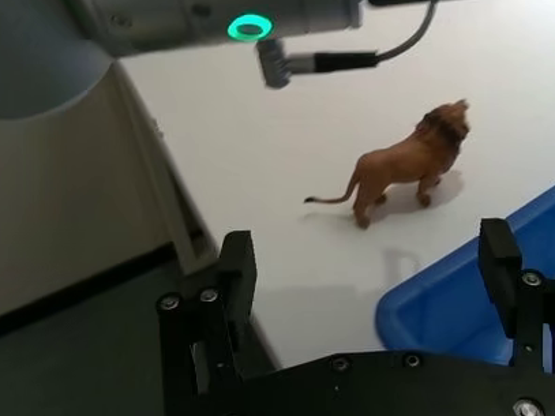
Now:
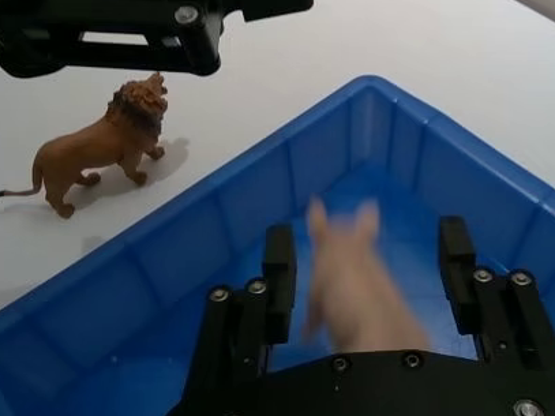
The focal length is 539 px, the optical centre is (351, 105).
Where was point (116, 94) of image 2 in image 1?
[428, 116]
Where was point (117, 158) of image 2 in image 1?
[421, 176]
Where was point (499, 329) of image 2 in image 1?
on the gripper
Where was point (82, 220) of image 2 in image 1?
[379, 232]
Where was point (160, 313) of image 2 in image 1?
[482, 323]
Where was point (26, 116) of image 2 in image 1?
[305, 138]
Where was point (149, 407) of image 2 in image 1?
hidden
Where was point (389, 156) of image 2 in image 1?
out of view
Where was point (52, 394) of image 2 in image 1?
hidden
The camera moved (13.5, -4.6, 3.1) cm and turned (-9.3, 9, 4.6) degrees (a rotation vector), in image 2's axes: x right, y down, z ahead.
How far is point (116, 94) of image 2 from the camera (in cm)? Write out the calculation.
In image 1: (428, 116)
Lens distortion: small
Without the rotation = (428, 116) rotated by (9.3, -9, -4.6) degrees = (340, 25)
Parallax in x = 340 - 116 = 224 px
Pixels from centre = 340 - 351 = -11 px
Depth = (focal length * move right - pixels from centre * move ahead) / parallax = (539 * 13.5 - (-11) * 3.1) / 224 = (7276.5 - (-34.1)) / 224 = 7310.6 / 224 = 32.6 cm
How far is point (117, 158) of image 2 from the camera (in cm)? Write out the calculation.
In image 1: (421, 176)
Lens distortion: small
Without the rotation = (421, 176) rotated by (9.3, -9, -4.6) degrees = (338, 85)
Parallax in x = 338 - 117 = 221 px
Pixels from centre = 338 - 351 = -13 px
Depth = (focal length * move right - pixels from centre * move ahead) / parallax = (539 * 13.5 - (-13) * 3.1) / 221 = (7276.5 - (-40.3)) / 221 = 7316.8 / 221 = 33.1 cm
